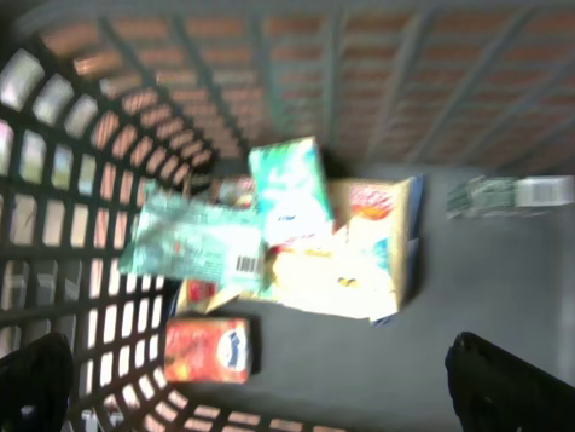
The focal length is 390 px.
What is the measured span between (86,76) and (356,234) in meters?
0.220

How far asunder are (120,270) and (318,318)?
179 millimetres

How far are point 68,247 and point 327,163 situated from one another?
223 mm

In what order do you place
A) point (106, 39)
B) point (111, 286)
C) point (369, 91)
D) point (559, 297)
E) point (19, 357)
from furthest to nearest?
point (559, 297) → point (111, 286) → point (369, 91) → point (106, 39) → point (19, 357)

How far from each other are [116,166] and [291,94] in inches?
5.42

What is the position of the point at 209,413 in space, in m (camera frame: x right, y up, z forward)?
(-0.068, -0.172, 0.337)

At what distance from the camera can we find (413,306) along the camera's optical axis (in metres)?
0.355

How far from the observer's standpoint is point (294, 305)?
341 millimetres

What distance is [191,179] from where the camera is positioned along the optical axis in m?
0.374

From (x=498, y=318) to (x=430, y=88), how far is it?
0.226m

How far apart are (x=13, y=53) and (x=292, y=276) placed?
0.778 feet

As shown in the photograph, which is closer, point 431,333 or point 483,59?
point 483,59

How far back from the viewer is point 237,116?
0.894 feet

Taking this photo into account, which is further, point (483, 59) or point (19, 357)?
point (483, 59)

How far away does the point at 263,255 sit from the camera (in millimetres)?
310

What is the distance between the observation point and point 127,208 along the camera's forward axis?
297 mm

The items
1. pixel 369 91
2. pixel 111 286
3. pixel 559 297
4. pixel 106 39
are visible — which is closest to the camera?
pixel 106 39

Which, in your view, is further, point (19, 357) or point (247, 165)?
point (247, 165)

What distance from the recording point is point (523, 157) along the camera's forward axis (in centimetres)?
31.2

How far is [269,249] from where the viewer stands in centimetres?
31.8

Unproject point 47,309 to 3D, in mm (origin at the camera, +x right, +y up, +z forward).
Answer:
(-146, -57, 226)

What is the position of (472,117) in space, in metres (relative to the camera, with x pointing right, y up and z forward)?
(0.114, 0.061, 0.252)

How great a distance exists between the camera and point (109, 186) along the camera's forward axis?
10.75 inches
